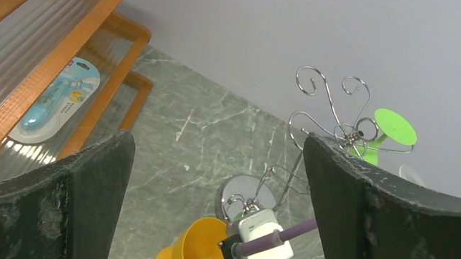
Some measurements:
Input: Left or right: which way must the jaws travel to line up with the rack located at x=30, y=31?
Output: Left.
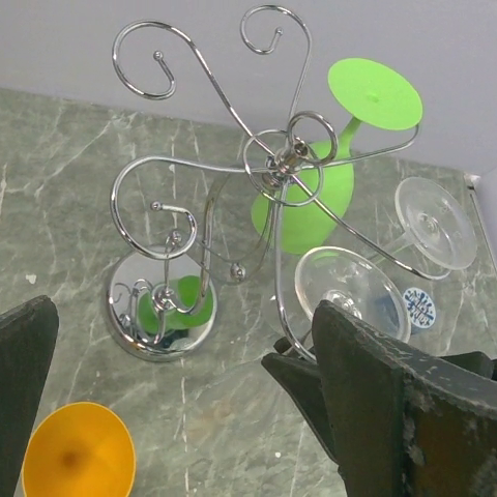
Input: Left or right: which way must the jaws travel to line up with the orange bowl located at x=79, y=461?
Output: Left.
